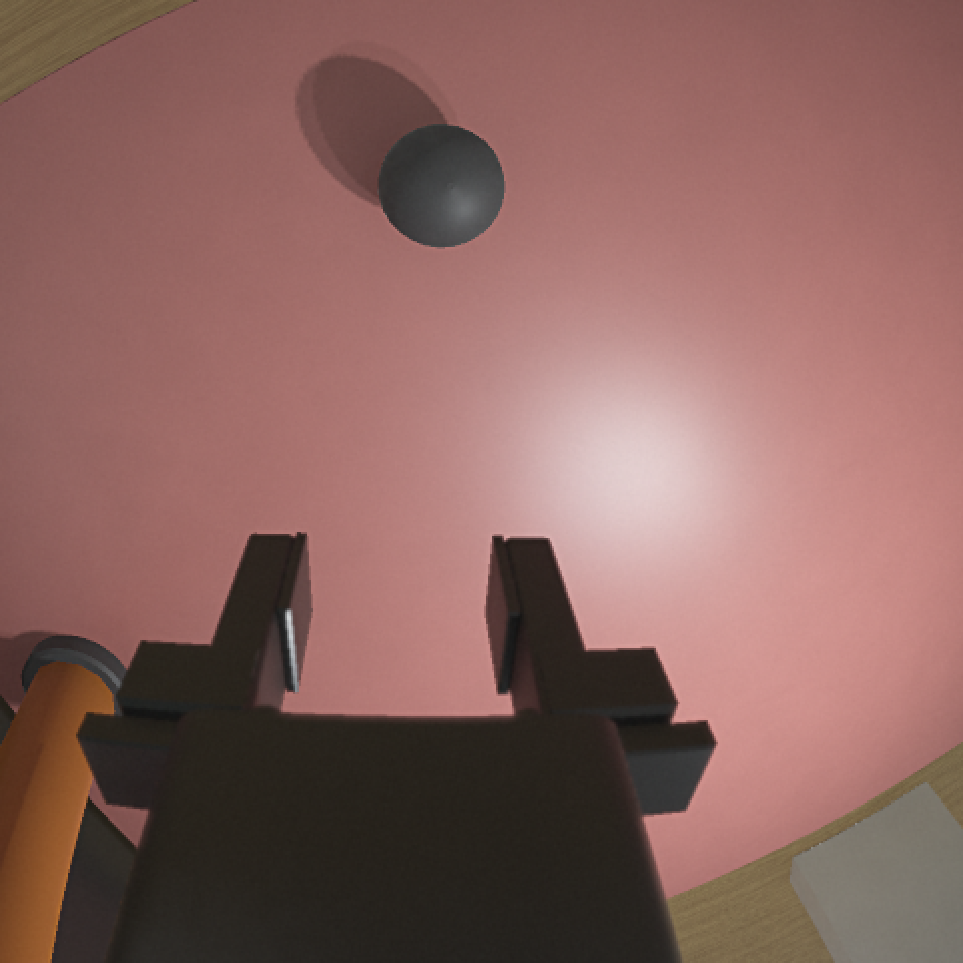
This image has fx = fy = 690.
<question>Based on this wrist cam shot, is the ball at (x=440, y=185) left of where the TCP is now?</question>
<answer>Nope.</answer>
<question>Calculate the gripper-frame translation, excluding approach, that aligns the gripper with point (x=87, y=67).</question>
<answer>Approximately 18.2 centimeters to the left and 14.9 centimeters up.</answer>
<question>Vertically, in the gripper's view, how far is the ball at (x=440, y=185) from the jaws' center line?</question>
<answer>A correction of 6.7 centimeters up.</answer>
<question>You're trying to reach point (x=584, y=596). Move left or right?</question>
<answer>Right for point (x=584, y=596).</answer>
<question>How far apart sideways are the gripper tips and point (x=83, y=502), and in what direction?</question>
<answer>Best guess: 21.5 centimeters to the left.</answer>
